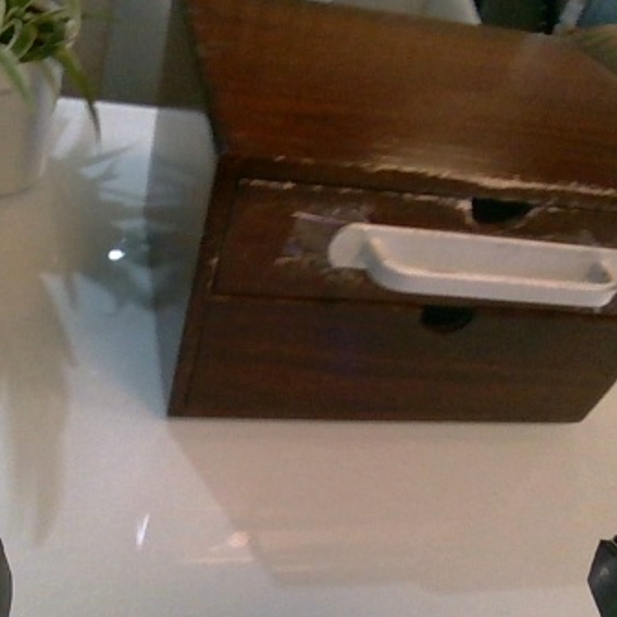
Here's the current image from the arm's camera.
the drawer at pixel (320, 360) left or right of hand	right
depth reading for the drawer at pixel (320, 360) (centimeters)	48.6
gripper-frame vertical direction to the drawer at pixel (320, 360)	down
